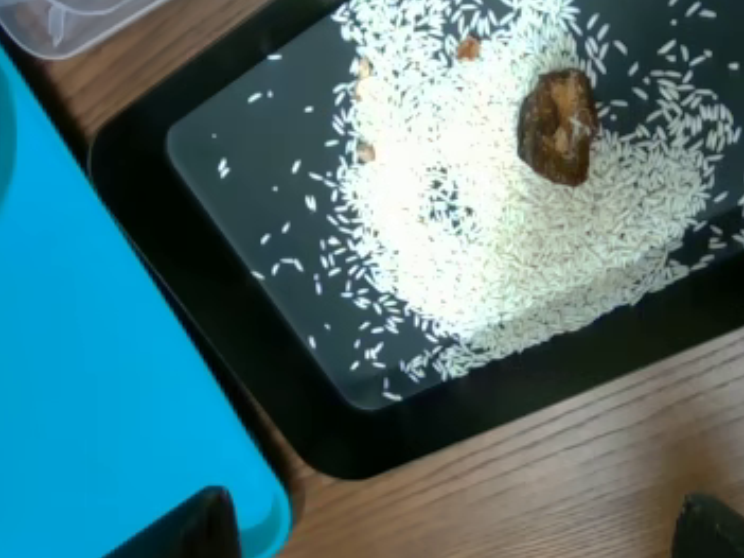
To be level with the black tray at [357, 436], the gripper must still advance 20.2 centimetres.
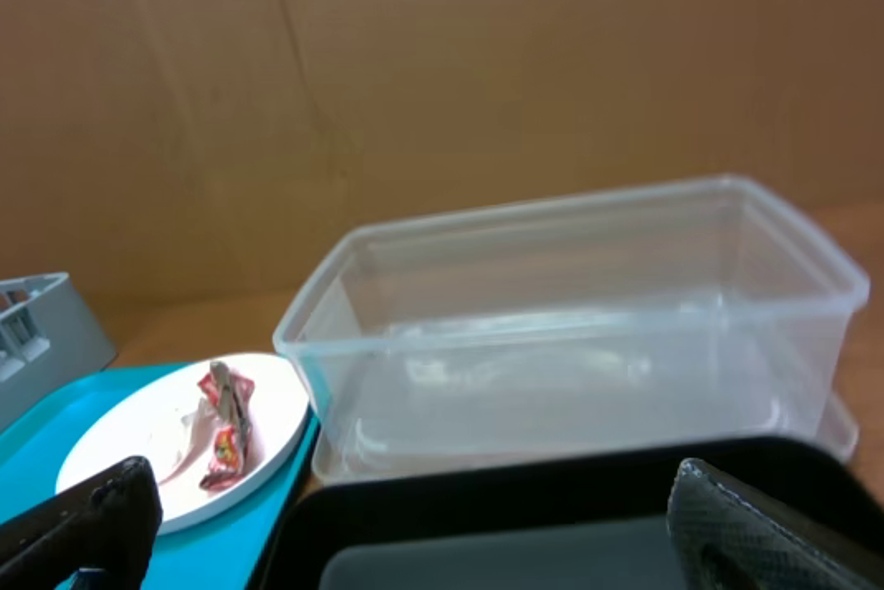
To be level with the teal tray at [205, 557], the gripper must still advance 15.1 centimetres.
